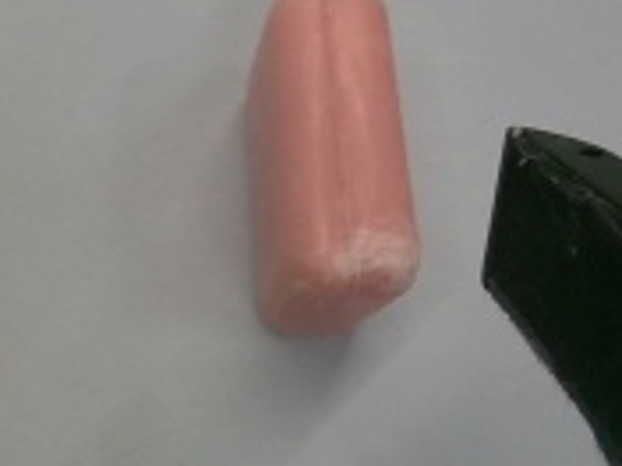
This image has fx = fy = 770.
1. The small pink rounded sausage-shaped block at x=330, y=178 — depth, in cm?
16.8 centimeters
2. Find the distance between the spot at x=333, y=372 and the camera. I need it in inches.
8.2 inches
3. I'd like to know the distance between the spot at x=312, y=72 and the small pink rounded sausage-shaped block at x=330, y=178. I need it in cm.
2.7 centimeters
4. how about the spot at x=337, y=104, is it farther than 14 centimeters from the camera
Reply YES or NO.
YES
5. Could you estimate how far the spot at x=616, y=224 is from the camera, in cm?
8.9 centimeters
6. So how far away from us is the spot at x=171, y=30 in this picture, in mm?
233 millimeters
